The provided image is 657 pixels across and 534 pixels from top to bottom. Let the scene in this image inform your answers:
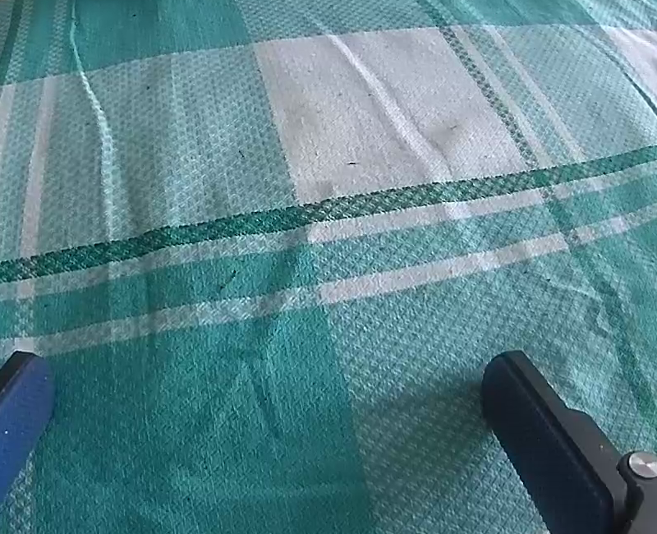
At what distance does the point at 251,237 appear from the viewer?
0.128 m

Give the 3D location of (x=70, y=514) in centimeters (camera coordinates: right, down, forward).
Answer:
(-5.3, 5.5, 8.9)

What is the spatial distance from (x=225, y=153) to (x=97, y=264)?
0.163ft

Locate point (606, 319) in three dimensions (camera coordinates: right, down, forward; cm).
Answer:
(7.8, 1.6, 12.6)

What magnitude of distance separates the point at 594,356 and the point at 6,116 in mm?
196

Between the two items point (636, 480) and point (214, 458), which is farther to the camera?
point (214, 458)

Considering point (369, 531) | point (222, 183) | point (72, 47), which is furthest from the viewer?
point (72, 47)

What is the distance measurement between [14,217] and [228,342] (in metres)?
0.073

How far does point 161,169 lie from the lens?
0.442ft

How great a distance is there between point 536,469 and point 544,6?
0.688 feet

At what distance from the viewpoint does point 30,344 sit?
0.106 m

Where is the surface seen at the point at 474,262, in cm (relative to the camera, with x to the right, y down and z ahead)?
(3.9, -0.1, 13.2)

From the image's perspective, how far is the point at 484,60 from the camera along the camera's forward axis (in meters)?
0.177

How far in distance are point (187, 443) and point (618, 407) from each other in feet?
0.351

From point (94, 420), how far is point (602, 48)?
0.241 metres

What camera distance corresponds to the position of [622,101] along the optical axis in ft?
0.573

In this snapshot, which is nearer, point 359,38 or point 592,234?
point 592,234

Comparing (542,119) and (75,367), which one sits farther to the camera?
(542,119)

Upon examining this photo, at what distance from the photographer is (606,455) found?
2.91 inches

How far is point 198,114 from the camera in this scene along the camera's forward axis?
14.7cm

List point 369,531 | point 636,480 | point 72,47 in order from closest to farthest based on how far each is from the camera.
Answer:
point 636,480 → point 369,531 → point 72,47

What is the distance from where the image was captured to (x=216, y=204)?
132mm

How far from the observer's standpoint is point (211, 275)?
0.121 meters
